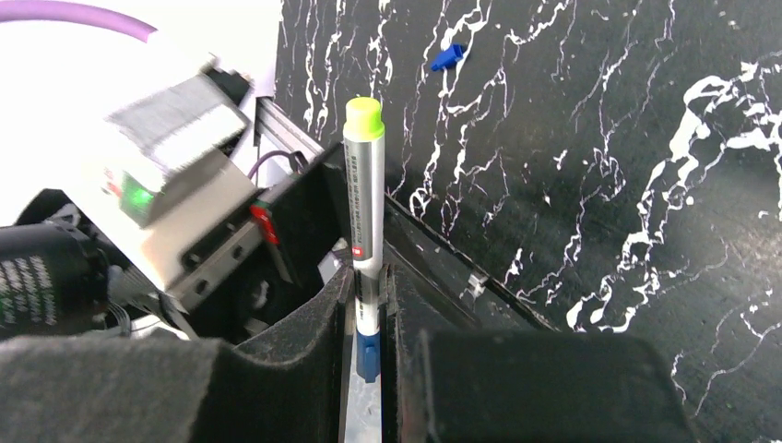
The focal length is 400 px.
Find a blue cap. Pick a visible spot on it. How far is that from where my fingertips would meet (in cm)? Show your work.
Where the fingertips would meet: at (369, 272), depth ~ 14.9 cm
Blue cap: at (449, 57), depth ~ 36.7 cm
Forward = object depth - fingertip depth = 36.7 - 14.9 = 21.8 cm
Right of the fingertips ~ 6.2 cm
Down from the fingertips ~ -17.2 cm
Straight-line distance = sqrt(forward**2 + right**2 + down**2) = sqrt(21.8**2 + 6.2**2 + (-17.2)**2) = 28.5 cm
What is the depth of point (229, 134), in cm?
12.9
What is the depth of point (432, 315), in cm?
9.4
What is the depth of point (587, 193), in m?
0.30
